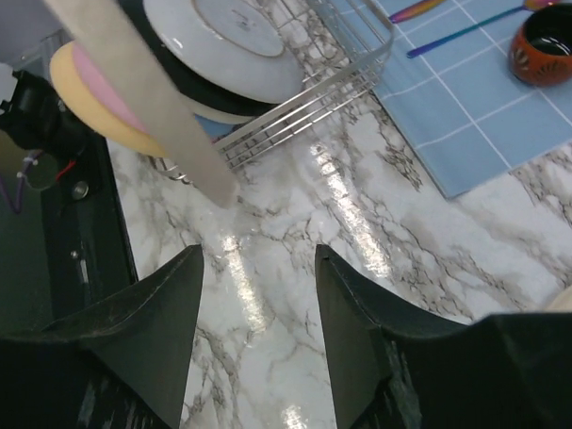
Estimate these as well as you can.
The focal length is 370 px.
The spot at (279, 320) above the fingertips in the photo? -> no
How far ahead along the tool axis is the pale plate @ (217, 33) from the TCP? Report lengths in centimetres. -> about 31.7 cm
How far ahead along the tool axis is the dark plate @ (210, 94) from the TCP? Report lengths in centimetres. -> about 26.4 cm
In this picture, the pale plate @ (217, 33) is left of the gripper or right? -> left
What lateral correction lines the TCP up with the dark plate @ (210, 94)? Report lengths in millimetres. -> left by 59 mm
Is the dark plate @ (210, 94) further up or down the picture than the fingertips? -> up
